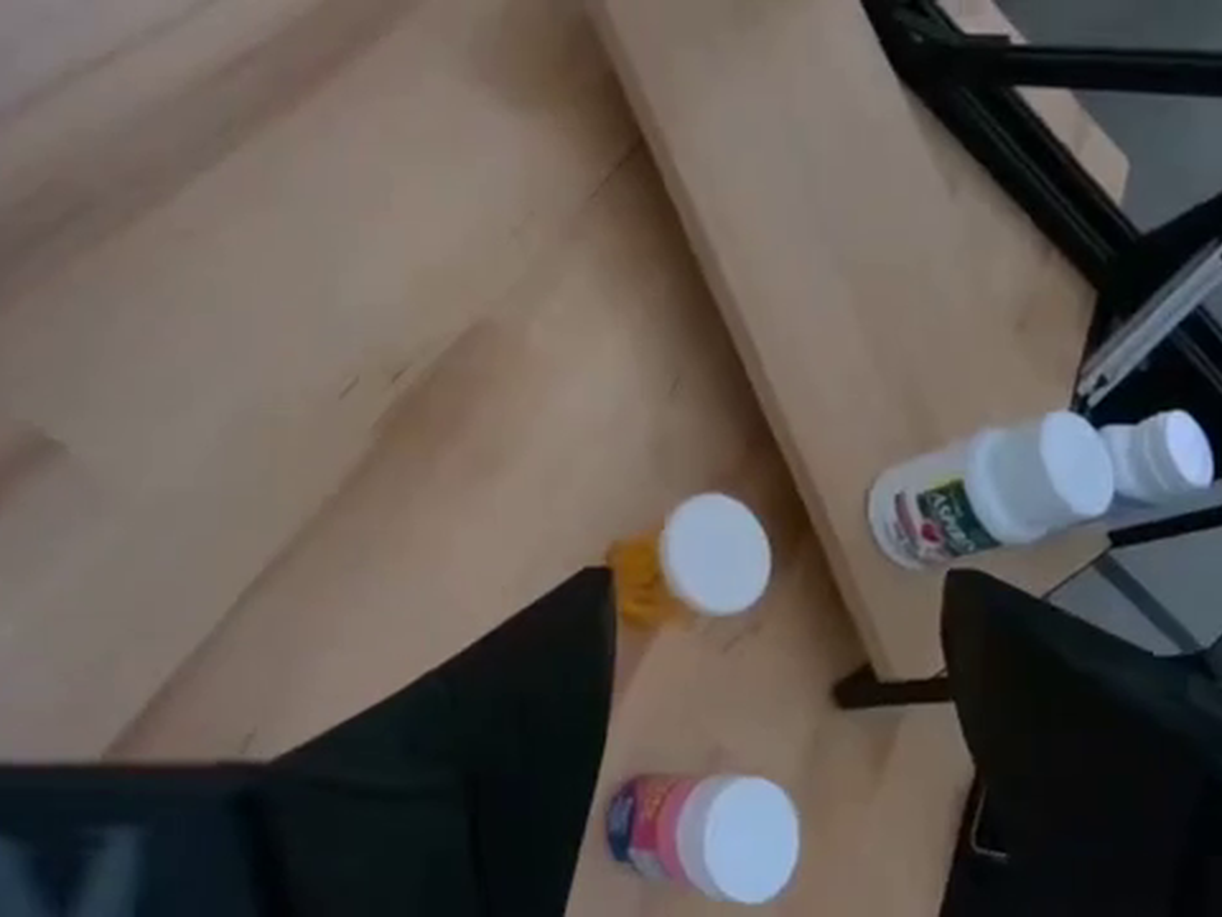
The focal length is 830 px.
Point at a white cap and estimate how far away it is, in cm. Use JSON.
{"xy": [714, 538], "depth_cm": 30.7}
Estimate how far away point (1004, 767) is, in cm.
8.8
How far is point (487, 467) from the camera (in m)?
0.338
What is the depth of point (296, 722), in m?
0.276
